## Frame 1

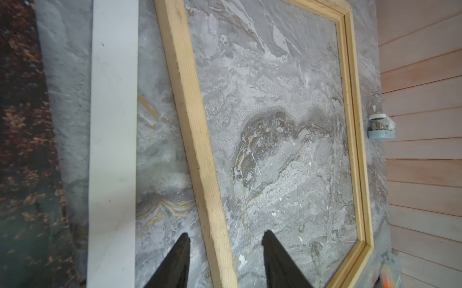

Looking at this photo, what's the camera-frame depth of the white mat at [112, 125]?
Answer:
10.7cm
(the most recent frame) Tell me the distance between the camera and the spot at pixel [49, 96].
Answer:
9.2cm
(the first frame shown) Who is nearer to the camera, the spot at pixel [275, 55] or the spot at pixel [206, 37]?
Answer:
The spot at pixel [206, 37]
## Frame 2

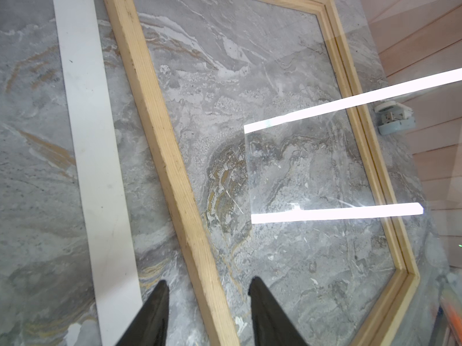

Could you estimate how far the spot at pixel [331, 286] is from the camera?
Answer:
23.5cm
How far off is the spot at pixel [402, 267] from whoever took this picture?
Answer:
33.2cm
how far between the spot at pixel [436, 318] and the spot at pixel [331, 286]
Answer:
32.6cm
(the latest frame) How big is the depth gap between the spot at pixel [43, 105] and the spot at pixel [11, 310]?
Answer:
2.3cm
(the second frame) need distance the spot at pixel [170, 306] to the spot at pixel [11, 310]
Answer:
8.6cm
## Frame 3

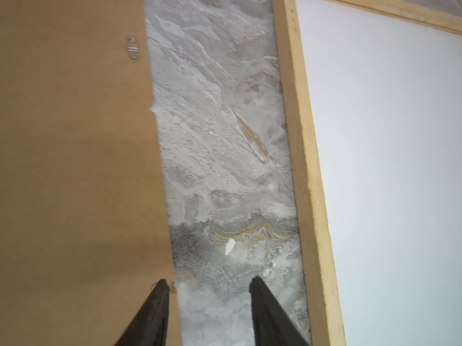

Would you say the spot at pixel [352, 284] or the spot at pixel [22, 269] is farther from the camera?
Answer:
The spot at pixel [352, 284]
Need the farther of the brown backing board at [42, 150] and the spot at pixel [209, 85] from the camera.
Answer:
The spot at pixel [209, 85]
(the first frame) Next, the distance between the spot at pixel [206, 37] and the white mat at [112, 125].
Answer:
10.6cm
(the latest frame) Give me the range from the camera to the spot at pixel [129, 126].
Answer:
15.3cm
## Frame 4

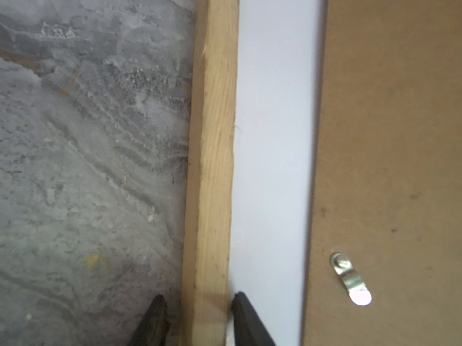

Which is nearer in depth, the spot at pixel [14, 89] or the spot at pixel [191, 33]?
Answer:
The spot at pixel [14, 89]
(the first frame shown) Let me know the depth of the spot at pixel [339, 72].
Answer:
29.6cm
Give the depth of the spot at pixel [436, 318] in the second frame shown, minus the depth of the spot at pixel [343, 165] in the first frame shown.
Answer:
9.1cm
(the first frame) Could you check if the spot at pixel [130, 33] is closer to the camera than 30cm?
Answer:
Yes
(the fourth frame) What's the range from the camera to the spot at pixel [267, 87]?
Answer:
11.2cm
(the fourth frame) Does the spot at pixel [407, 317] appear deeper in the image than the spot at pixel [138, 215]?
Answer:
Yes
